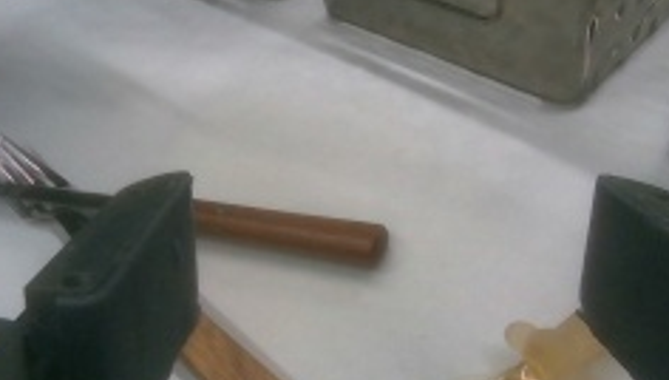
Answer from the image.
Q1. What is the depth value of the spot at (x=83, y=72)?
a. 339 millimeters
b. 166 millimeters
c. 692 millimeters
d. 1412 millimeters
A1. a. 339 millimeters

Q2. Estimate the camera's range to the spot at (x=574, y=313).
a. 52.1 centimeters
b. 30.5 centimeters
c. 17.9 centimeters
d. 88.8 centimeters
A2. c. 17.9 centimeters

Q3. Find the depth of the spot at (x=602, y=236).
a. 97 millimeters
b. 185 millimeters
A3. a. 97 millimeters

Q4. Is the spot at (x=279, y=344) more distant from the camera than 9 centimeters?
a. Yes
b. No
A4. a. Yes

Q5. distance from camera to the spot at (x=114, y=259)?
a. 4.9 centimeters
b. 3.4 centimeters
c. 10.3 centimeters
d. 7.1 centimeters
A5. d. 7.1 centimeters

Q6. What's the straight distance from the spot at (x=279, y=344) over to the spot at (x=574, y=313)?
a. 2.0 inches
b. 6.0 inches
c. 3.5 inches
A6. c. 3.5 inches

